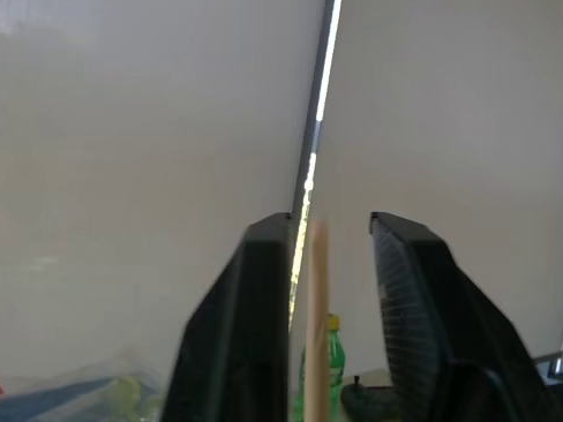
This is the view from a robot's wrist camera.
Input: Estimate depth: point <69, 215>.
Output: 0.524 meters.
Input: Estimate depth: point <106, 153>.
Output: 0.540 meters.
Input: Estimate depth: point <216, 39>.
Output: 0.606 meters.
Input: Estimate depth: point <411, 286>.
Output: 0.072 meters.
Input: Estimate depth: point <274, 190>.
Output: 0.715 meters.
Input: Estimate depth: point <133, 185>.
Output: 0.564 meters.
